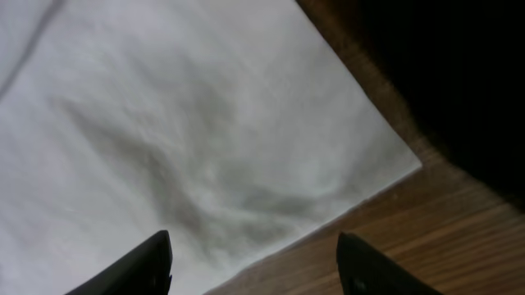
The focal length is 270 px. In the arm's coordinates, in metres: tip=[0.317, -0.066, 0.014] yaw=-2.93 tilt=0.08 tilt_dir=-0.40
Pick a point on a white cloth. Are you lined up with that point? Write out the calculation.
White cloth: at (194, 126)
Going straight down, the gripper lands at: (263, 202)
Error right in the picture ~ -0.028 m
Error up in the picture ~ 0.035 m
Picture right, in the arm's axes = (cos(yaw), sin(yaw)) = (cos(-2.93), sin(-2.93)) = (-0.978, -0.210)
Picture up, in the arm's axes = (-sin(yaw), cos(yaw)) = (0.210, -0.978)
Move = error right * picture right + error up * picture up = -0.028 * (-0.978, -0.210) + 0.035 * (0.210, -0.978) = (0.035, -0.028) m
New position = tip + move = (0.317, -0.066) + (0.035, -0.028) = (0.352, -0.094) m
Length of the move = sqrt(0.035**2 + (-0.028)**2) = 0.045 m
Lined up (within 0.02 m)? 0.045 >= 0.02, so no
